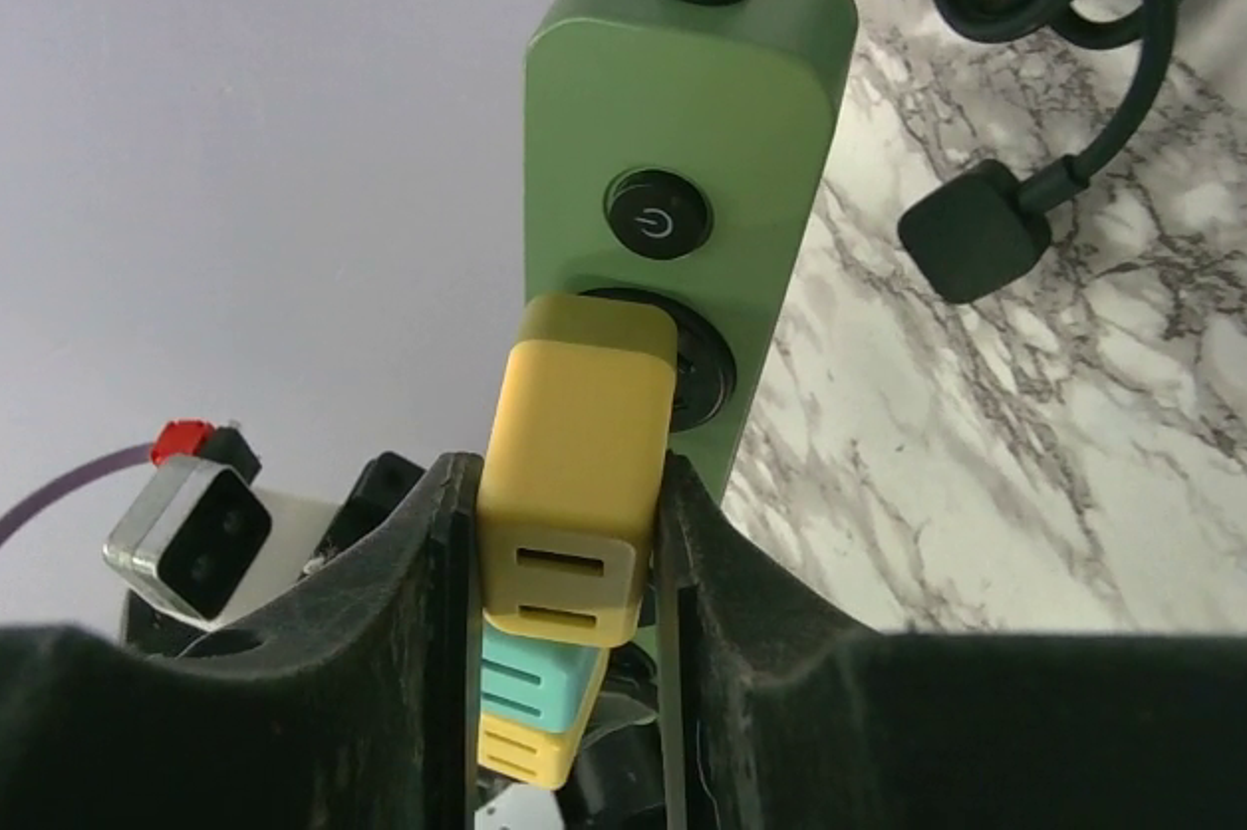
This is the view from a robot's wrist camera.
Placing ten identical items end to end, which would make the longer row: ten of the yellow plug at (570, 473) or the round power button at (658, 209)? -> The yellow plug.
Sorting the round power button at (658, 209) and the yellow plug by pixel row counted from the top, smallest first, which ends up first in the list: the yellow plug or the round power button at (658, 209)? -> The round power button.
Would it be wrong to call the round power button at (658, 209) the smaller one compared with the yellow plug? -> No.
